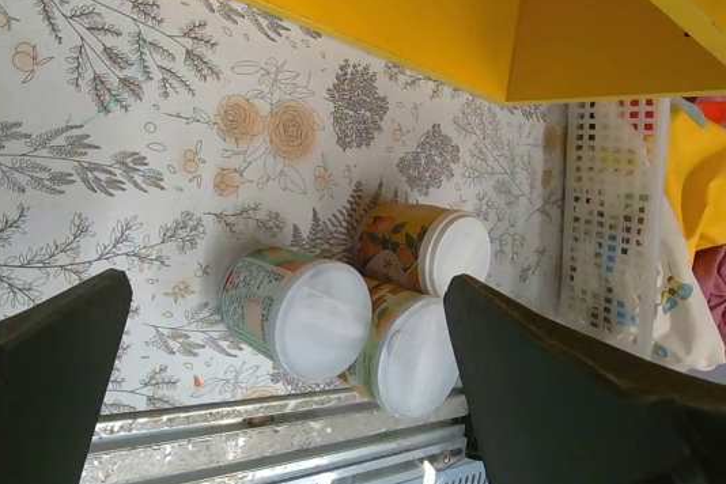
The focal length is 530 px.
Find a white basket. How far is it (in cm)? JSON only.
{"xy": [619, 139], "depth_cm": 48.4}
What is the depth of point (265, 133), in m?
0.335
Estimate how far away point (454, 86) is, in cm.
43.2
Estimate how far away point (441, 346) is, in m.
0.323
